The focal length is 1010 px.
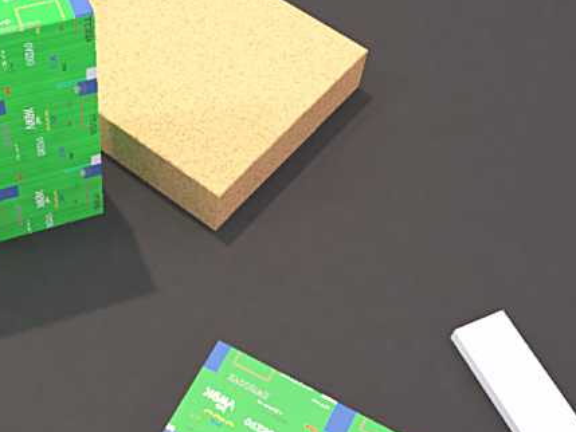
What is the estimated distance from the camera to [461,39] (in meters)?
0.670

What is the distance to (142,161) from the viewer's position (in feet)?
1.843

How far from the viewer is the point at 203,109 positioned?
567 millimetres

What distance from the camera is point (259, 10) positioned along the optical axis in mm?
616

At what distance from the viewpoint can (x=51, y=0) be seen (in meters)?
0.432

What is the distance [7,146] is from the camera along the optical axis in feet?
1.573

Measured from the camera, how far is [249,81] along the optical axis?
583 mm

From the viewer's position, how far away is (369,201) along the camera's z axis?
1.926 feet

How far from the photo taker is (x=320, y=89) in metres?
0.586
